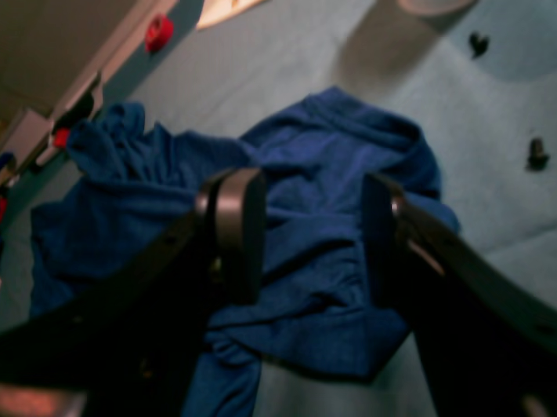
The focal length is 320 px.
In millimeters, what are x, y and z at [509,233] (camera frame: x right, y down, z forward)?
(113, 12, 144)

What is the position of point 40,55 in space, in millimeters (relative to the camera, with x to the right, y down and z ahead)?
(-435, -282, 629)

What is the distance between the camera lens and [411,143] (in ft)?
0.601

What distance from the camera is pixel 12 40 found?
597 mm

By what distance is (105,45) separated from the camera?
0.613 metres

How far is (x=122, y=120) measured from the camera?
0.425 m

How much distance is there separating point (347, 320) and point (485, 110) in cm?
14.1

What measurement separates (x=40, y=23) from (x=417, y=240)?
0.747 metres

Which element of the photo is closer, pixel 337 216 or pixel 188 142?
pixel 337 216

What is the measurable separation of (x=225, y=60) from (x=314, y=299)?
0.268 m

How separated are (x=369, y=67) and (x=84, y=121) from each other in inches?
16.55

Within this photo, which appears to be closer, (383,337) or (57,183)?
(383,337)

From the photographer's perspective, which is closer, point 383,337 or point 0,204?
point 383,337

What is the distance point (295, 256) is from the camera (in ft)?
0.668

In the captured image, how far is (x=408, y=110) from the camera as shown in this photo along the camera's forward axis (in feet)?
0.631

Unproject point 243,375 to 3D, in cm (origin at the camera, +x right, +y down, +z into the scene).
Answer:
(-2.2, 11.3, 21.8)

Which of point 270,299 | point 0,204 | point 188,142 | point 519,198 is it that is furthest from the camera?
point 0,204

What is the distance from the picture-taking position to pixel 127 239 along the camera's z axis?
1.171 ft

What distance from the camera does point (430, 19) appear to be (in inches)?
7.91

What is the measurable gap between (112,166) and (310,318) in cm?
33.4

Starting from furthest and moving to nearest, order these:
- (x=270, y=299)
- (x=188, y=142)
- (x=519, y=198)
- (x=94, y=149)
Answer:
(x=94, y=149)
(x=188, y=142)
(x=270, y=299)
(x=519, y=198)

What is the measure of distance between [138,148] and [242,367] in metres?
0.280

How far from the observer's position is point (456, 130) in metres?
0.171
